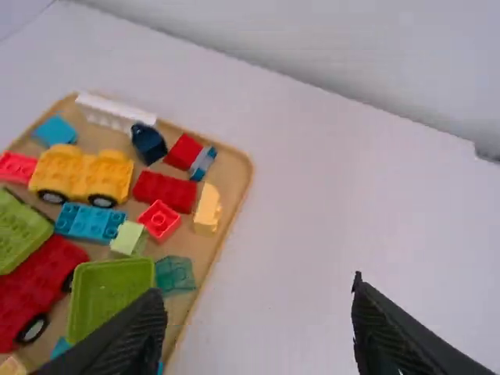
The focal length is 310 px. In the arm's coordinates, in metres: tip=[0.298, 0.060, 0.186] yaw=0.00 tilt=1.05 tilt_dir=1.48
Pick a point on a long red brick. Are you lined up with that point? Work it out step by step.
Long red brick: at (166, 191)
Going straight down, the gripper lands at: (222, 360)
Error right in the image ≈ -0.070 m
Error up in the image ≈ 0.157 m
Image right, in the arm's axes = (cos(yaw), sin(yaw)) = (cos(0.00), sin(0.00)) = (1.000, 0.000)
Image up, in the arm's axes = (-sin(yaw), cos(yaw)) = (0.000, 1.000)
Move = error right * image right + error up * image up = -0.070 * (1.000, 0.000) + 0.157 * (0.000, 1.000) = (-0.070, 0.157) m
Target = tip + move = (0.298, 0.060) + (-0.070, 0.157) = (0.228, 0.217) m
Length of the move = sqrt((-0.070)^2 + 0.157^2) = 0.172 m
Lined up (within 0.02 m)? 0.172 >= 0.02, so no
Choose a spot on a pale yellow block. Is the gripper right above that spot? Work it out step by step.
Pale yellow block: at (207, 209)
Going straight down, the gripper lands at: (222, 360)
Error right in the image ≈ -0.024 m
Error up in the image ≈ 0.134 m
Image right, in the arm's axes = (cos(yaw), sin(yaw)) = (cos(0.00), sin(0.00)) = (1.000, 0.000)
Image up, in the arm's axes = (-sin(yaw), cos(yaw)) = (0.000, 1.000)
Move = error right * image right + error up * image up = -0.024 * (1.000, 0.000) + 0.134 * (0.000, 1.000) = (-0.024, 0.134) m
Target = tip + move = (0.298, 0.060) + (-0.024, 0.134) = (0.274, 0.194) m
Length of the move = sqrt((-0.024)^2 + 0.134^2) = 0.136 m
Lined up (within 0.02 m)? 0.136 >= 0.02, so no
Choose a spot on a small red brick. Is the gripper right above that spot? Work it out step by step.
Small red brick: at (160, 221)
Going straight down, the gripper lands at: (222, 360)
Error right in the image ≈ -0.072 m
Error up in the image ≈ 0.126 m
Image right, in the arm's axes = (cos(yaw), sin(yaw)) = (cos(0.00), sin(0.00)) = (1.000, 0.000)
Image up, in the arm's axes = (-sin(yaw), cos(yaw)) = (0.000, 1.000)
Move = error right * image right + error up * image up = -0.072 * (1.000, 0.000) + 0.126 * (0.000, 1.000) = (-0.072, 0.126) m
Target = tip + move = (0.298, 0.060) + (-0.072, 0.126) = (0.226, 0.186) m
Length of the move = sqrt((-0.072)^2 + 0.126^2) = 0.145 m
Lined up (within 0.02 m)? 0.145 >= 0.02, so no
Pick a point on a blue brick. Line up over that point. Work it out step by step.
Blue brick: at (91, 223)
Going straight down, the gripper lands at: (222, 360)
Error right in the image ≈ -0.137 m
Error up in the image ≈ 0.116 m
Image right, in the arm's axes = (cos(yaw), sin(yaw)) = (cos(0.00), sin(0.00)) = (1.000, 0.000)
Image up, in the arm's axes = (-sin(yaw), cos(yaw)) = (0.000, 1.000)
Move = error right * image right + error up * image up = -0.137 * (1.000, 0.000) + 0.116 * (0.000, 1.000) = (-0.137, 0.116) m
Target = tip + move = (0.298, 0.060) + (-0.137, 0.116) = (0.161, 0.176) m
Length of the move = sqrt((-0.137)^2 + 0.116^2) = 0.180 m
Lined up to begin with (within 0.02 m)? 0.180 >= 0.02, so no
